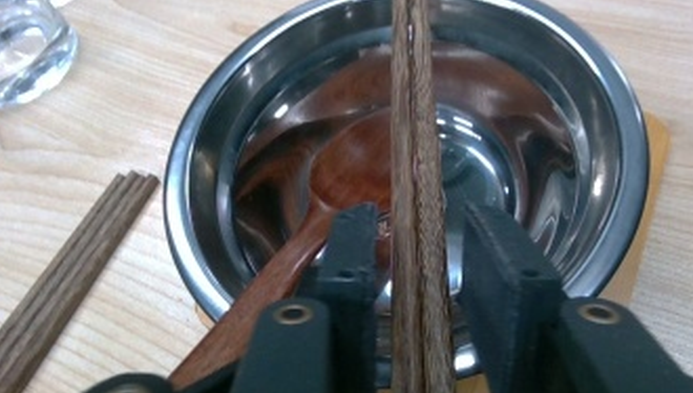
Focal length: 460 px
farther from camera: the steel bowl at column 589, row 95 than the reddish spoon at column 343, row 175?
no
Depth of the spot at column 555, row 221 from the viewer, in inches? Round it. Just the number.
5
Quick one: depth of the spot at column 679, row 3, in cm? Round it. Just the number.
19
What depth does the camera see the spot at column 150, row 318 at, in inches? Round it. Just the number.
7
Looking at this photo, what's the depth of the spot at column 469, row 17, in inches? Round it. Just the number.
6
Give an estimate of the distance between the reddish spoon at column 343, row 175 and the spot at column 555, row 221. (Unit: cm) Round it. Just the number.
7
